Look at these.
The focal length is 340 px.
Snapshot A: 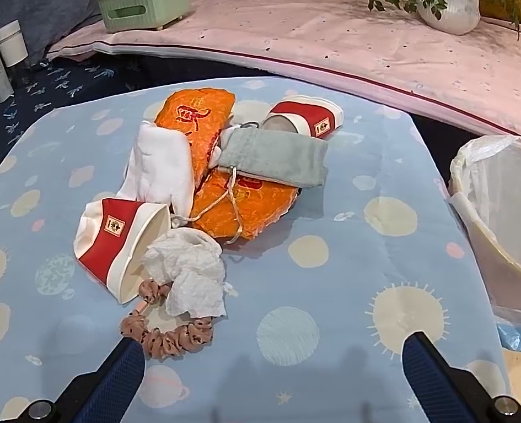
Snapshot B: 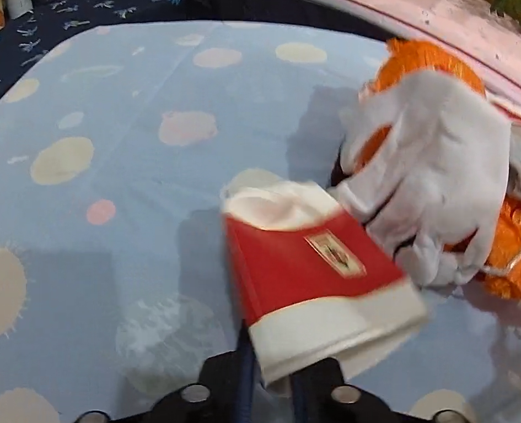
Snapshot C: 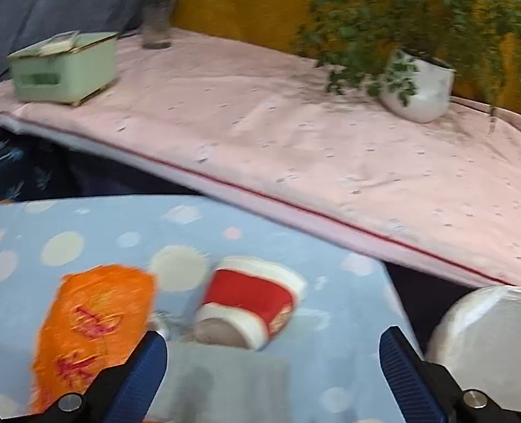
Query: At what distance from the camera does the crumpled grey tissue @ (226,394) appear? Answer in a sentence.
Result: It's 19.3cm away.
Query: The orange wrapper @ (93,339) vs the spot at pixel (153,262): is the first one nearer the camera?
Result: yes
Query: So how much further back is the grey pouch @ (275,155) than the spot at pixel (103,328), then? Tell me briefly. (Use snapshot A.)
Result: Close to 5.8cm.
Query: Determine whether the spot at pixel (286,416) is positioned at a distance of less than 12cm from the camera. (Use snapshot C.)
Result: no
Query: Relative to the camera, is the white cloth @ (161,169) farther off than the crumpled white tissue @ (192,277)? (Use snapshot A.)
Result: yes
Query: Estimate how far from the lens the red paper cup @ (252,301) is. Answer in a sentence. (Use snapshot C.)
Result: It's 26.3cm away.
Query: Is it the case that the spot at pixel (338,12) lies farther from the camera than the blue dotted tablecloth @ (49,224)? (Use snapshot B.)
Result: yes
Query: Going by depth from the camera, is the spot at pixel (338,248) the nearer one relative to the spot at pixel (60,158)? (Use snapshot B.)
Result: yes
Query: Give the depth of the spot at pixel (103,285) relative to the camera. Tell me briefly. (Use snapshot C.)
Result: 21.4cm or so.
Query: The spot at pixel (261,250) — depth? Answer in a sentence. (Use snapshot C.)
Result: The camera is 36.0cm from the spot at pixel (261,250).
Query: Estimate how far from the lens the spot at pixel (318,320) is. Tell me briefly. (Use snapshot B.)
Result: Close to 10.3cm.
